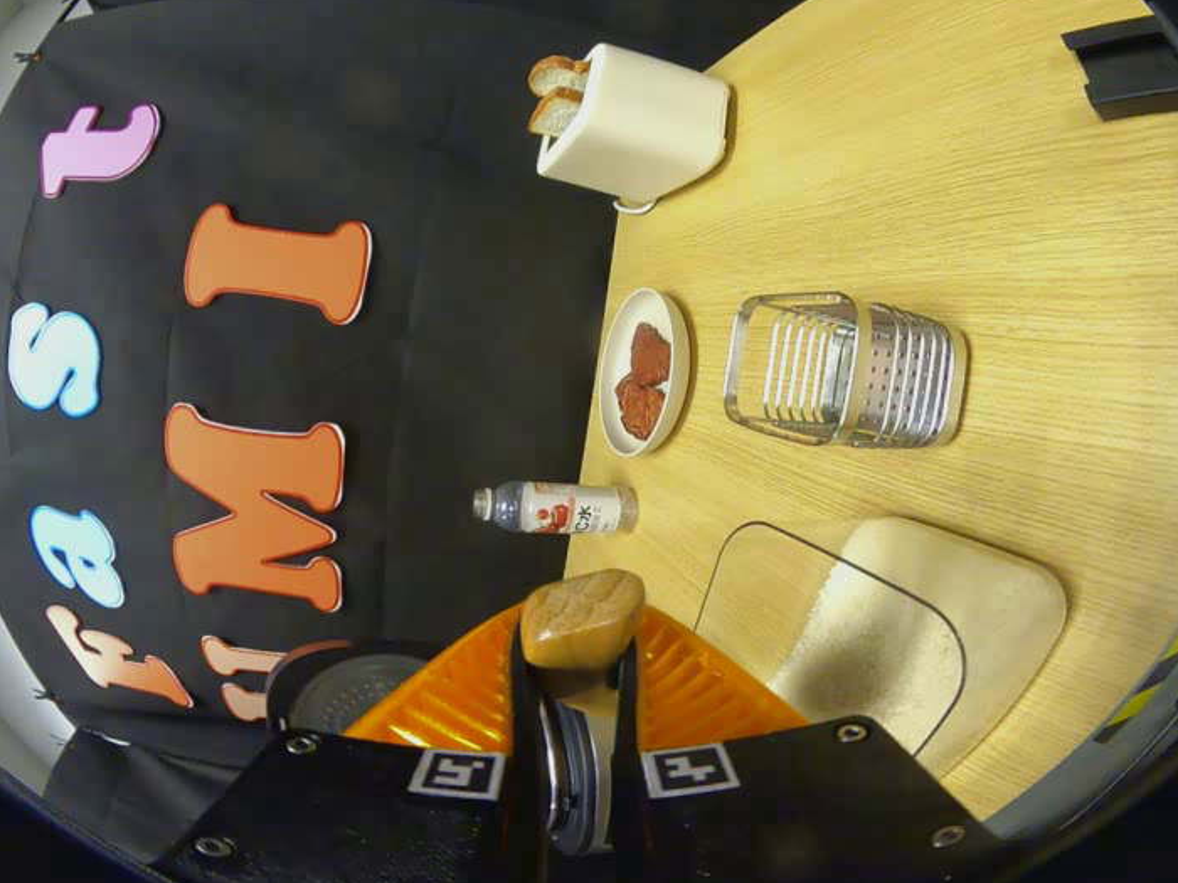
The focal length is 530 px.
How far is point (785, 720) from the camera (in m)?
0.08
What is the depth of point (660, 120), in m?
0.47
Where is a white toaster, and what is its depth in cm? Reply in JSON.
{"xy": [640, 128], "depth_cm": 46.6}
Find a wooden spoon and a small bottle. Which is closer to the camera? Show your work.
Wooden spoon: pixel (583, 619), depth ≈ 10.8 cm
Small bottle: pixel (562, 508), depth ≈ 59.8 cm
Comparison: 10.8 < 59.8
Closer to the camera: wooden spoon
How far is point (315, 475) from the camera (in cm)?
76.1
